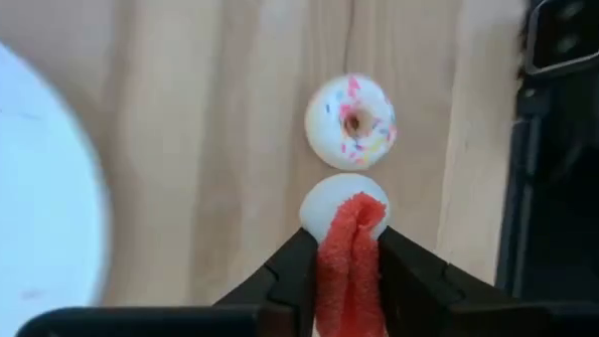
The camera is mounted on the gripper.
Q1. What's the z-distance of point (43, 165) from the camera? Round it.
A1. 0.15 m.

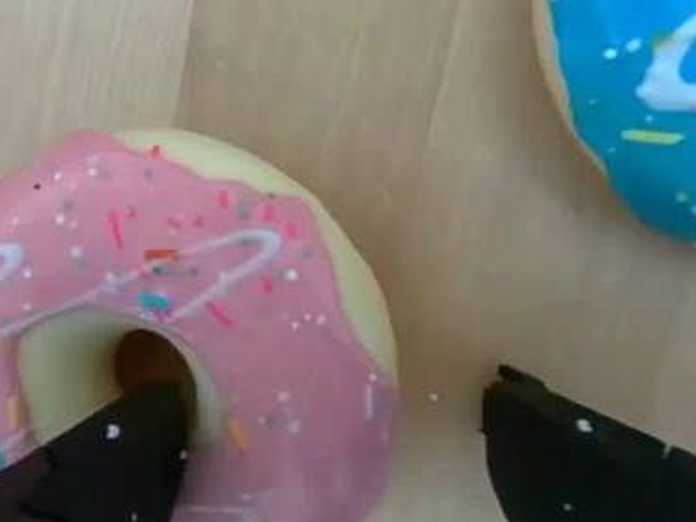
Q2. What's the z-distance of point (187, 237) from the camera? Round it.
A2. 0.08 m.

